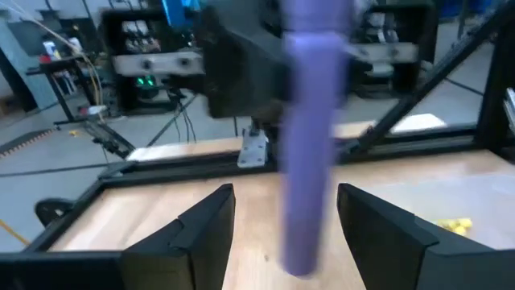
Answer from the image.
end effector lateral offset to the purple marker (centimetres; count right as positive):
+0.7
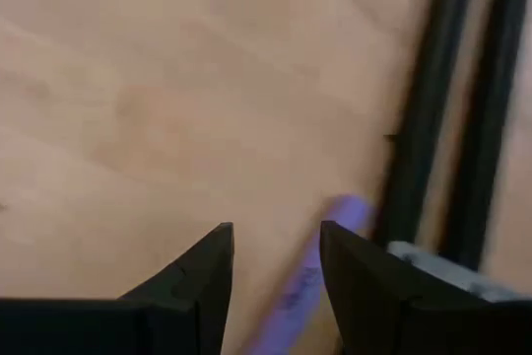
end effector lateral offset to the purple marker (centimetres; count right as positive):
+0.8
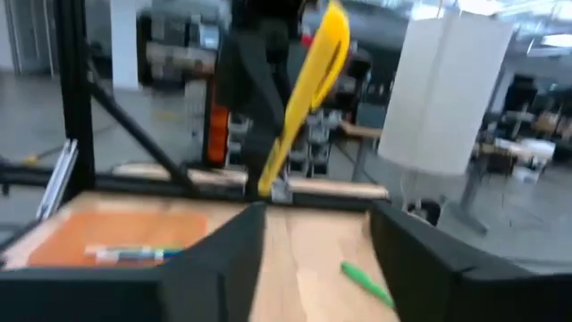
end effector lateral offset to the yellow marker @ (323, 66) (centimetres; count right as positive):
+0.6
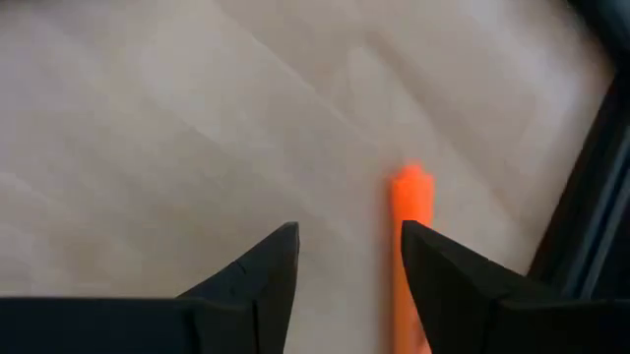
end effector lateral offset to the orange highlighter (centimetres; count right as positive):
+3.2
